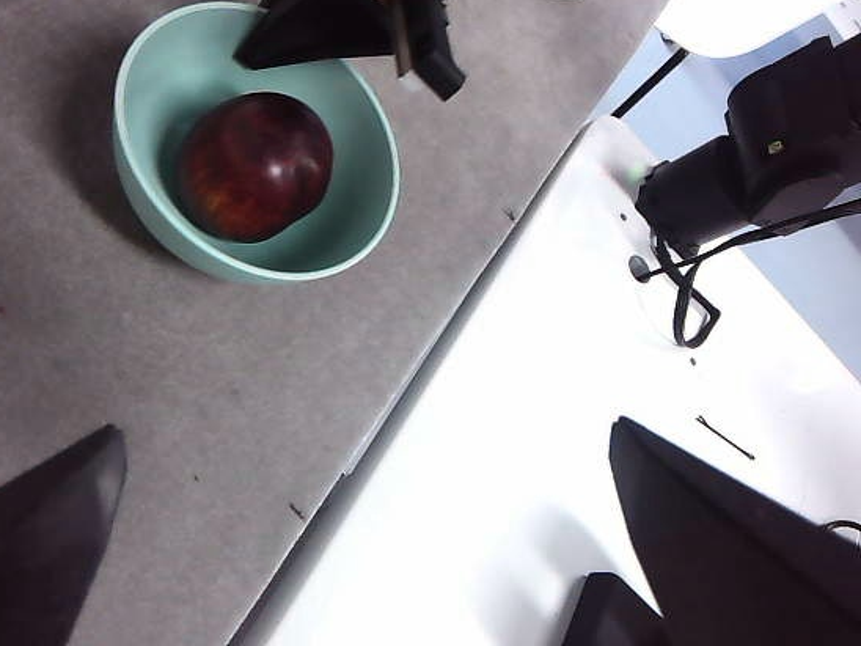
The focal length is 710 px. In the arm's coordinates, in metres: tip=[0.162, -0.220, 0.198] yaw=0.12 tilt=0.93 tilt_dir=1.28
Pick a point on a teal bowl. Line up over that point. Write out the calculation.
Teal bowl: pixel (181, 71)
Going straight down, the gripper lands at: (143, 543)
Offset right in the image ≈ -0.018 m (measured parallel to the ground, though from here the point appears right of the landing spot)
Offset up in the image ≈ 0.191 m
Image right, in the arm's axes = (cos(yaw), sin(yaw)) = (cos(0.12), sin(0.12)) = (0.993, 0.120)
Image up, in the arm's axes = (-sin(yaw), cos(yaw)) = (-0.120, 0.993)
Move = offset right * image right + offset up * image up = -0.018 * (0.993, 0.120) + 0.191 * (-0.120, 0.993) = (-0.041, 0.188) m
Target = tip + move = (0.162, -0.220) + (-0.041, 0.188) = (0.121, -0.032) m
Distance to move = sqrt((-0.041)^2 + 0.188^2) = 0.192 m
Lined up before the move (within 0.02 m)? 0.192 >= 0.02, so no
